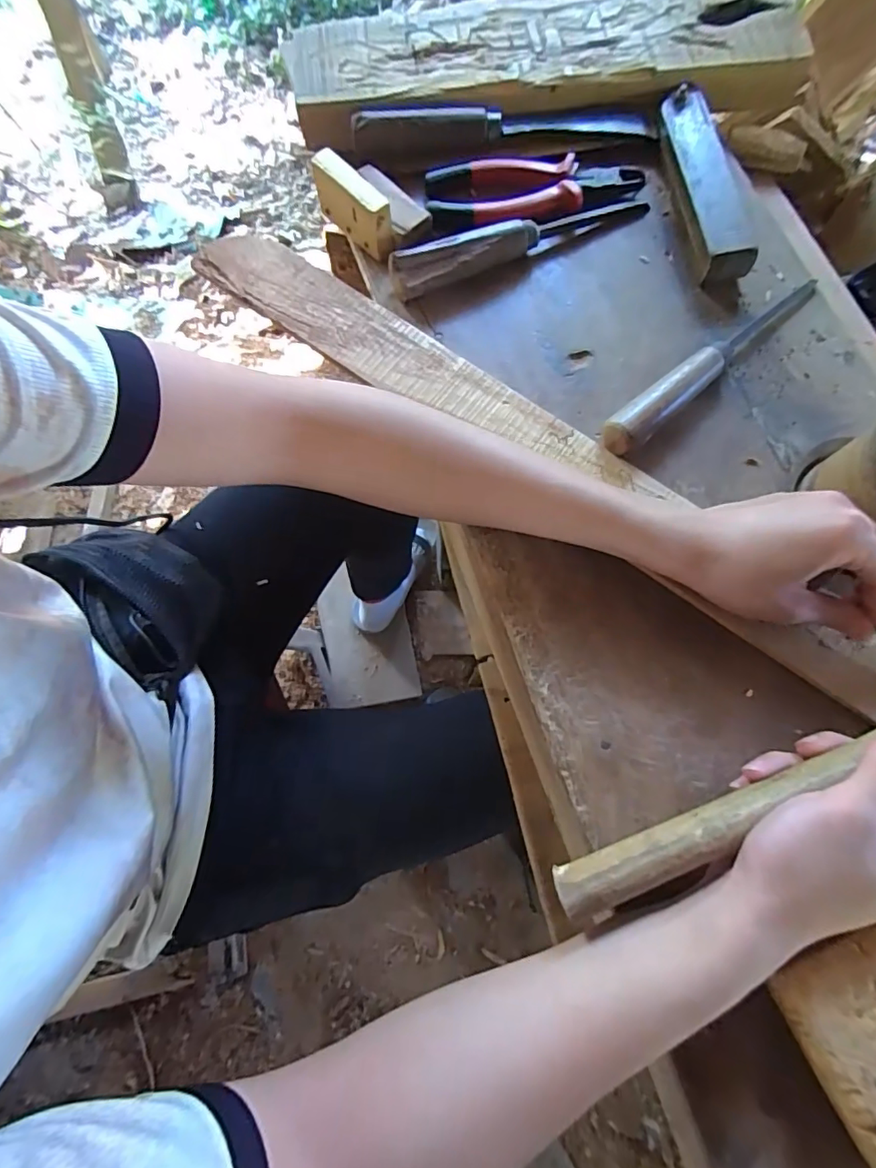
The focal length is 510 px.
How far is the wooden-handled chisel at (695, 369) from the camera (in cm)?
39.2
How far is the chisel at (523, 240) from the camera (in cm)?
42.7
